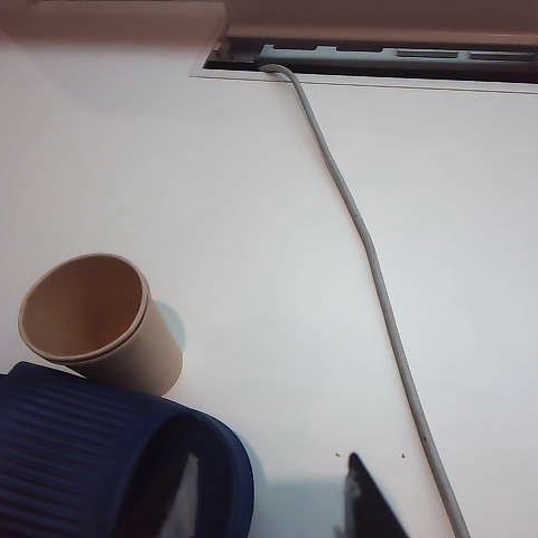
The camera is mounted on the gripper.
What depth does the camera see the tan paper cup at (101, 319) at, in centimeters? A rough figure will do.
36
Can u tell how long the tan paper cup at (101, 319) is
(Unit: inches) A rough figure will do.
4
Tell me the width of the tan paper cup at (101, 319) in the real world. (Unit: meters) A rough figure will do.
0.07
